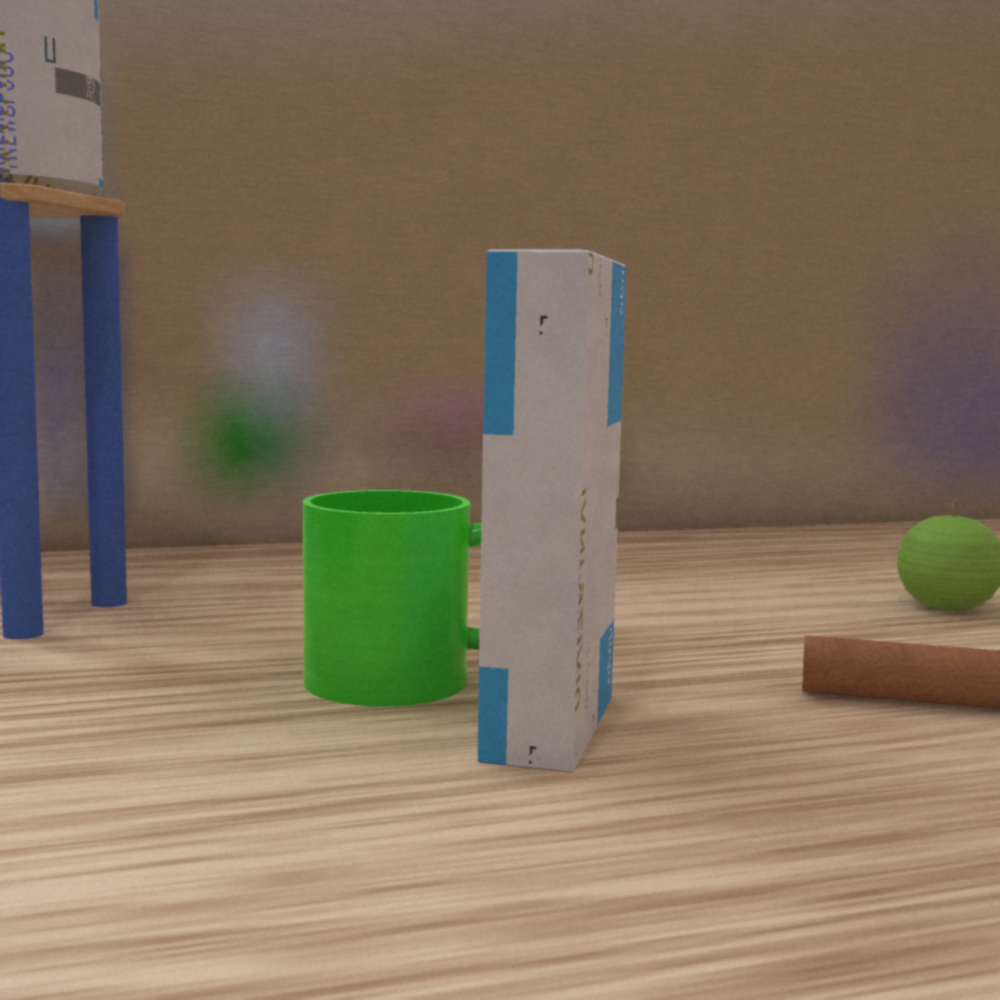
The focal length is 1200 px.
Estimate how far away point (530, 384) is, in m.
0.415
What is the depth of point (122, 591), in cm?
67.1
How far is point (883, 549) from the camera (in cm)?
89.9
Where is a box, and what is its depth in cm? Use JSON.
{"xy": [549, 503], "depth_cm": 41.9}
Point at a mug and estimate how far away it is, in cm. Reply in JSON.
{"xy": [386, 596], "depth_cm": 49.6}
